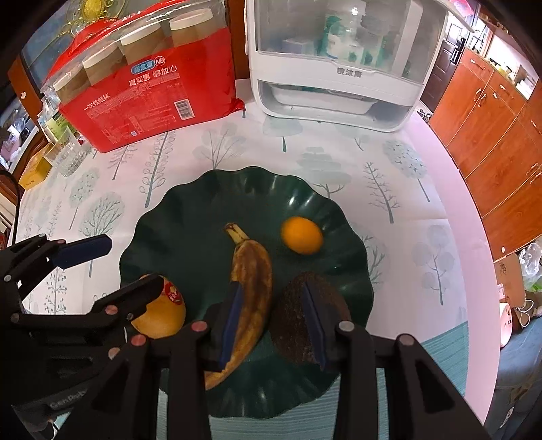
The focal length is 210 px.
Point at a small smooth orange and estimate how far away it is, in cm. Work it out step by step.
Position in the image: (301, 235)
Endpoints: (283, 223), (319, 248)
Span in pixels = sqrt((319 - 283)^2 + (248 - 223)^2) = 44 px
Physical span: about 3.8 cm
Depth = focal length * physical span / span in pixels = 210 * 3.8 / 44 = 18.1 cm
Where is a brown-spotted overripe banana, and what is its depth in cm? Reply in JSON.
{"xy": [252, 281], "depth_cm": 15.1}
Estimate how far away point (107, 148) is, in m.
0.265
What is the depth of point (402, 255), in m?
0.199
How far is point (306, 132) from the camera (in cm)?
27.2
